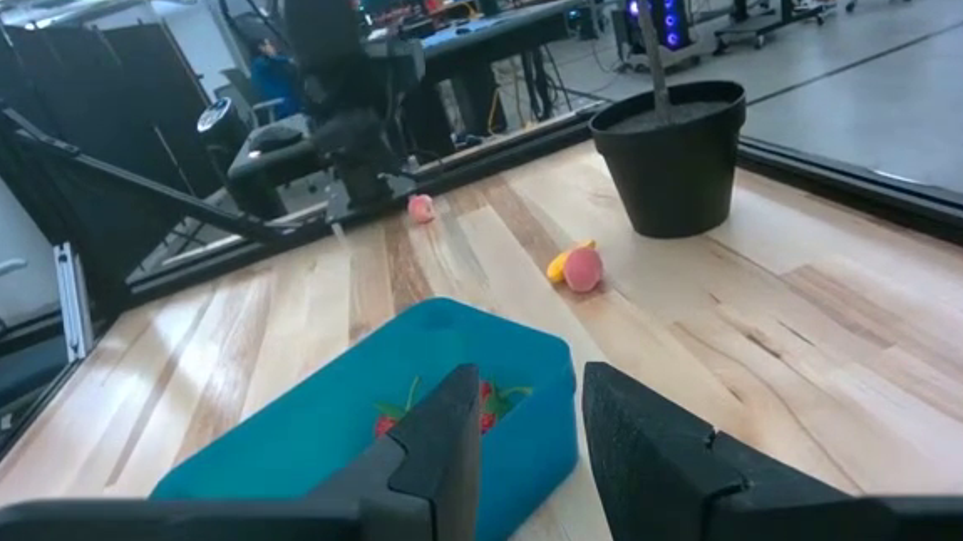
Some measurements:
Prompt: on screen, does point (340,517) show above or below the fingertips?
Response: Below

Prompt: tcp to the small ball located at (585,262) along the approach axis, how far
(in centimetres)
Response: 30.4 cm

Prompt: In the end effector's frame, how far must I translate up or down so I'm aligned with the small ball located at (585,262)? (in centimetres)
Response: Down 7.2 cm

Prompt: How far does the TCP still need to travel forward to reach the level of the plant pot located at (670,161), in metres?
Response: 0.321 m

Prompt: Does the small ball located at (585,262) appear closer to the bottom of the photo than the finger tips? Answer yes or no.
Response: No

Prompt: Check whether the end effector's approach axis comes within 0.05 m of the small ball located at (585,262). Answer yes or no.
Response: No

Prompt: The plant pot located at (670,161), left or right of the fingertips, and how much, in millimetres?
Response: Right 132 mm

